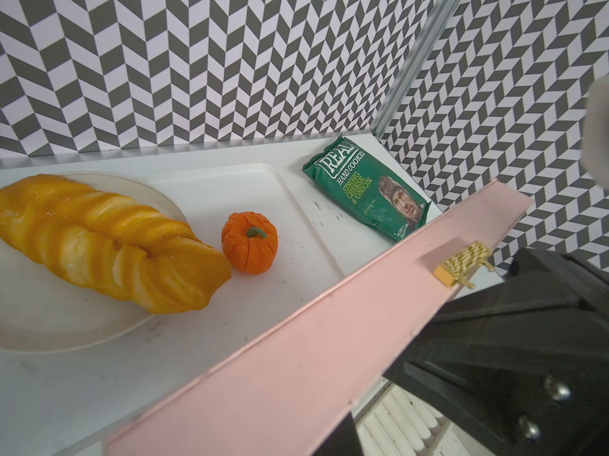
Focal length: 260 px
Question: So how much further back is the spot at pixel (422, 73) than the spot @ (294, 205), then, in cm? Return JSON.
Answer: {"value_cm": 19.7}

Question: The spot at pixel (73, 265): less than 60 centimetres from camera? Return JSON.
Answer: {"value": true}

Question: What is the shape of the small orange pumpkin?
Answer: The pumpkin is roundish with ridges down its sides.

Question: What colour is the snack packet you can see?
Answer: The snack packet is mostly green.

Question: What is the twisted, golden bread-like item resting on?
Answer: It is resting on a pale round plate.

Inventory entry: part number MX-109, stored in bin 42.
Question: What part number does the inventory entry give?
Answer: The inventory entry gives part number MX-109.

